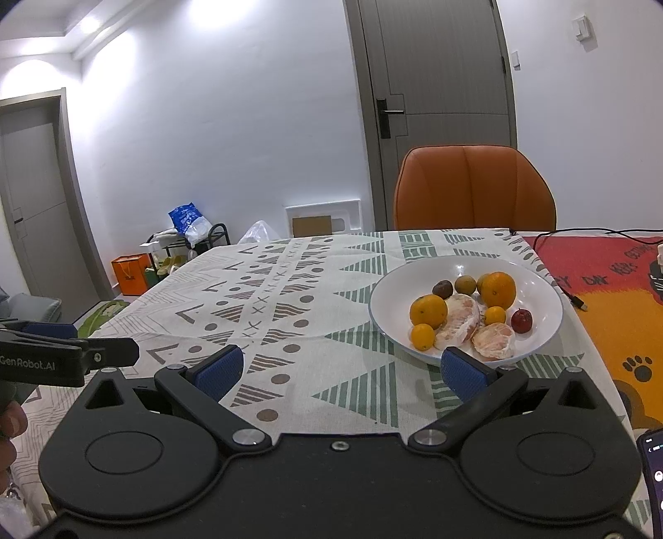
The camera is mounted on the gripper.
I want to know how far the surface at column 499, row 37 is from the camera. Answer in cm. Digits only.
122.9

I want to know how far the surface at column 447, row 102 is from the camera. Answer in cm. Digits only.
148.5

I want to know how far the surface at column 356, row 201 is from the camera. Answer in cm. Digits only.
180.8

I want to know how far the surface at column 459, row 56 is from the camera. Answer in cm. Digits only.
134.6

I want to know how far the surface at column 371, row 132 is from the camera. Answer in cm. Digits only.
163.9

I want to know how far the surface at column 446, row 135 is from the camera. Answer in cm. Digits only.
156.9

